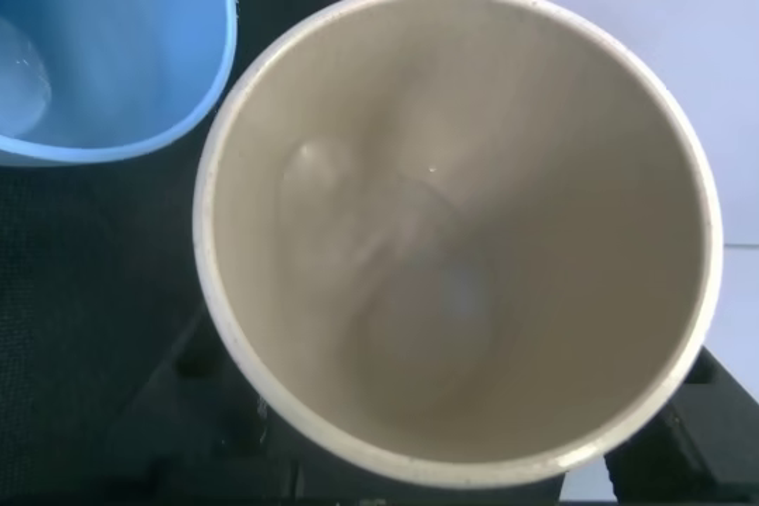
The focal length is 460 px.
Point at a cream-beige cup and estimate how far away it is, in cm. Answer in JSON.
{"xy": [457, 217], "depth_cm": 13.1}
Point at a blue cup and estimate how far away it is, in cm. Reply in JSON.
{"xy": [89, 78], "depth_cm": 16.7}
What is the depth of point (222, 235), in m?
0.069
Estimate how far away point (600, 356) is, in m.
0.082
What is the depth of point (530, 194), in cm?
11.1
